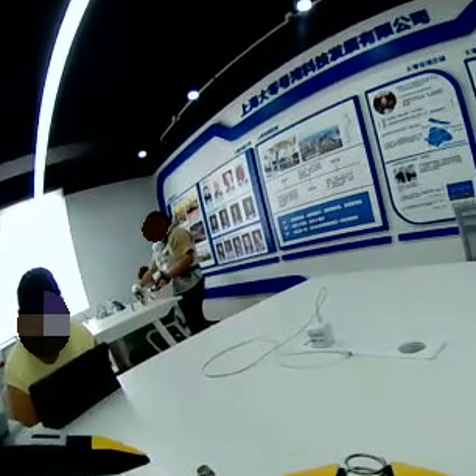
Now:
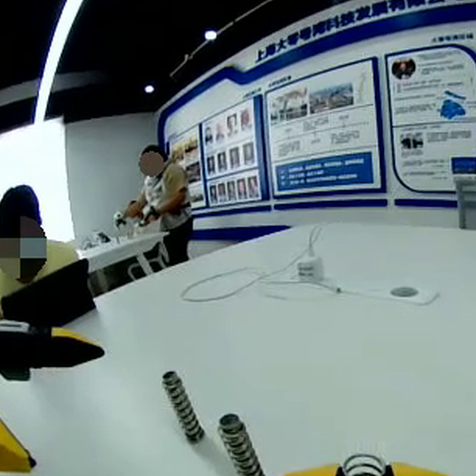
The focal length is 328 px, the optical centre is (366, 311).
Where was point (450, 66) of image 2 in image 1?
[429, 92]
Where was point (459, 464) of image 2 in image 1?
out of view
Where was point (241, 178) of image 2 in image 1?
[246, 233]
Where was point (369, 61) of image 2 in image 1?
[350, 100]
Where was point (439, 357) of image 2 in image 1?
[447, 415]
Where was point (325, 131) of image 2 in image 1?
[320, 177]
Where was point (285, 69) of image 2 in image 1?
[271, 119]
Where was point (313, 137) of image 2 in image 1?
[309, 184]
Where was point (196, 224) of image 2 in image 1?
[208, 283]
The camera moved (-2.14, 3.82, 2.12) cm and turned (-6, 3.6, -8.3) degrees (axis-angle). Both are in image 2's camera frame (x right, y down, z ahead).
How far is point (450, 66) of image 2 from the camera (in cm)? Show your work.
Match in image 1: (429, 92)
Lens distortion: too large to triangulate
Depth by eye ≈ 164.6 cm
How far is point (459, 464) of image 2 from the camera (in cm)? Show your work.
Match in image 1: out of view, so can't triangulate
Depth by eye ≈ 18.5 cm
